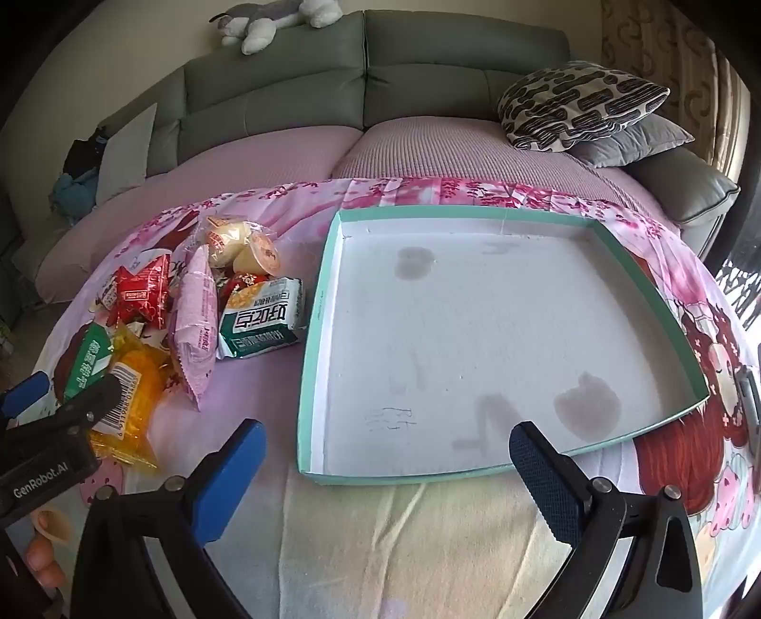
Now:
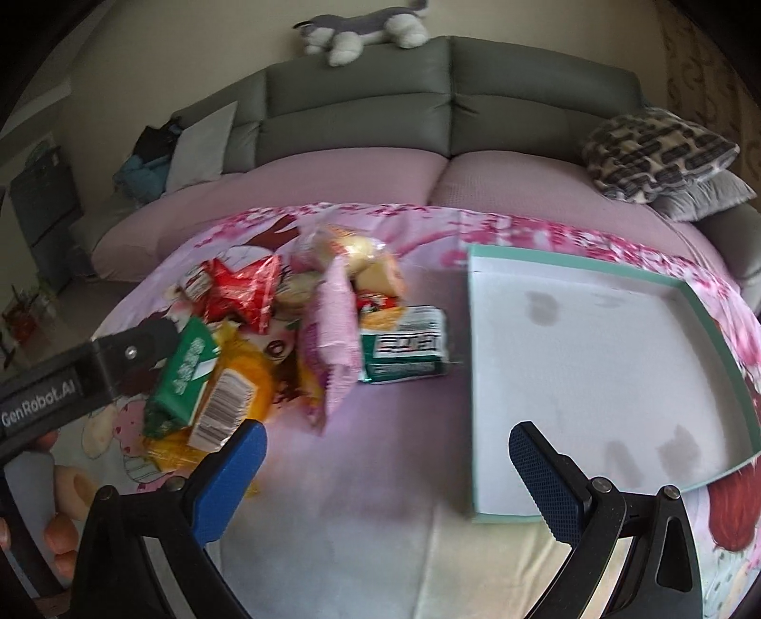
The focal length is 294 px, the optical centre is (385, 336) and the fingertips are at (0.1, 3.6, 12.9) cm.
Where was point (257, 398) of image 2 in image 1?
[141, 384]
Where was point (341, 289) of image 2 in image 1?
[200, 276]
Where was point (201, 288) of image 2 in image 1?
[114, 296]
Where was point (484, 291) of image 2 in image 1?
[354, 254]
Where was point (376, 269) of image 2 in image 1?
[247, 251]
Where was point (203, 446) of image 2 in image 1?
[106, 430]
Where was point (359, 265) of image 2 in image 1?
[235, 250]
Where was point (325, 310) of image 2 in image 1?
[184, 297]
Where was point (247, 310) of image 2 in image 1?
[146, 309]
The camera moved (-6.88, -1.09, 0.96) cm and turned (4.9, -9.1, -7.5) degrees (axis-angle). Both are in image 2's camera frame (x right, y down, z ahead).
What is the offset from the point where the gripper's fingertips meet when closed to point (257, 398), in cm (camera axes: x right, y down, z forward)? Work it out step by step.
In image 1: (141, 384)
Lens distortion: too large to triangulate
Depth: about 16.3 cm
Right of the camera: about -7.8 cm
Down from the camera: about 3.8 cm
From the fingertips = (right, down, depth) - fingertips = (-7.8, 3.8, 16.3) - (0.1, 3.6, 12.9) = (-7.9, 0.2, 3.4) cm
Would closing now pinch that exact spot? no
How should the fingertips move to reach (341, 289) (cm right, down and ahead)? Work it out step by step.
In image 1: (200, 276)
Lens distortion: too large to triangulate
Depth: about 19.4 cm
Right of the camera = (x - centre x) * depth / focal length = (341 - 385) * 19.4 / 294 = -2.9 cm
Down from the camera = (y - centre y) * depth / focal length = (289 - 336) * 19.4 / 294 = -3.1 cm
From the fingertips = (right, down, depth) - fingertips = (-2.9, -3.1, 19.4) - (0.1, 3.6, 12.9) = (-3.0, -6.7, 6.5) cm
Would closing now pinch that exact spot? no
